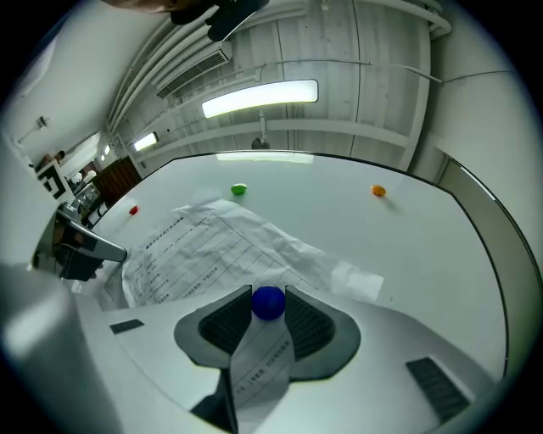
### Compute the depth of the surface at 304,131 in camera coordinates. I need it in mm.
1238 millimetres.

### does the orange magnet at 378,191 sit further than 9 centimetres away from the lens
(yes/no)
Yes.

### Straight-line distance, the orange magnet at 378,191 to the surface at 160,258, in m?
0.371 metres.

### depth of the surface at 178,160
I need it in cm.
50.6 centimetres.

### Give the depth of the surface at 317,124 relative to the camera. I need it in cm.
102.9 centimetres.

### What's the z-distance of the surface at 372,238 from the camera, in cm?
13.8 centimetres.

